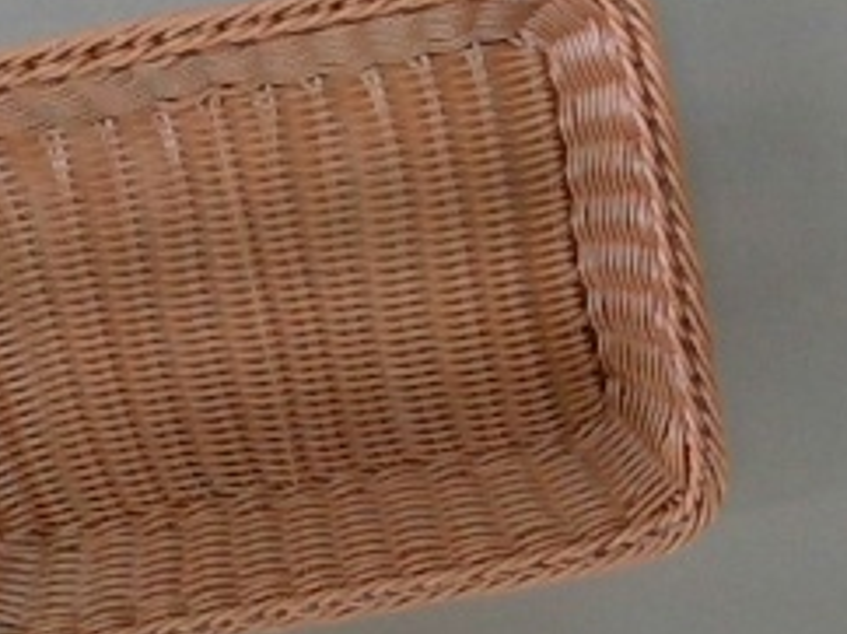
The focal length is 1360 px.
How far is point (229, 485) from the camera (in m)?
0.585
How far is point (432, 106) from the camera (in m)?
0.552
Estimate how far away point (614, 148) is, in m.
0.526
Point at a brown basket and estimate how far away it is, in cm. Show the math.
Pixel: (285, 309)
Endpoints: (178, 14), (293, 626)
Size in pixels = sqrt((293 - 178)^2 + (626 - 14)^2) = 623 px
Physical size ≈ 24.4 cm
Depth = focal length * physical size / size in pixels = 1360 * 24.4 / 623 = 53.3 cm
